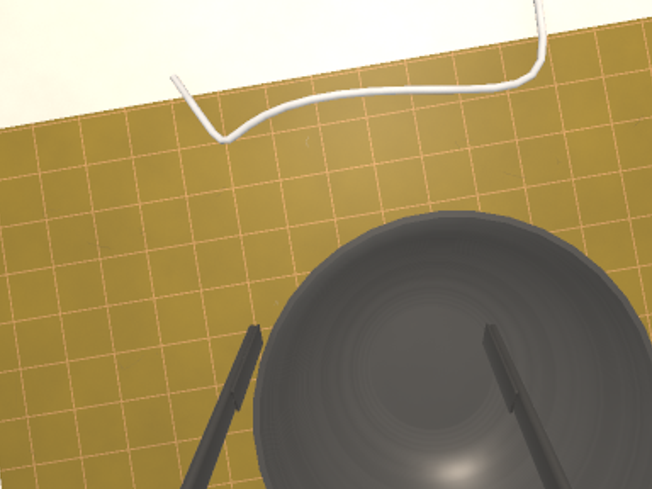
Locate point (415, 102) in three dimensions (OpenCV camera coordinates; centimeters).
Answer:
(5.8, -9.0, 21.3)

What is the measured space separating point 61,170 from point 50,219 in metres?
0.03

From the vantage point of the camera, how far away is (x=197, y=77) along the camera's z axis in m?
0.23

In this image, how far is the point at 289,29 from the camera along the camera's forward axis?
0.726 ft

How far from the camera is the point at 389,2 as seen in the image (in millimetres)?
214

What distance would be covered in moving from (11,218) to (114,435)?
0.15m

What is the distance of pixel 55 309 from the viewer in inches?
9.47

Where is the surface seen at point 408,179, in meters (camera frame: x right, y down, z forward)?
(0.054, -0.042, 0.214)

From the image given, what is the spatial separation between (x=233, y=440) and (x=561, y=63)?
313 millimetres

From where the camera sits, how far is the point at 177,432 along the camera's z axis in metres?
0.23

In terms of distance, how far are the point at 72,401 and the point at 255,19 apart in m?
0.27

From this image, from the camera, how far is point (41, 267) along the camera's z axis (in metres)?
0.24

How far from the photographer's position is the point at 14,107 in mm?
242

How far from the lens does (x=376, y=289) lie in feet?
0.67
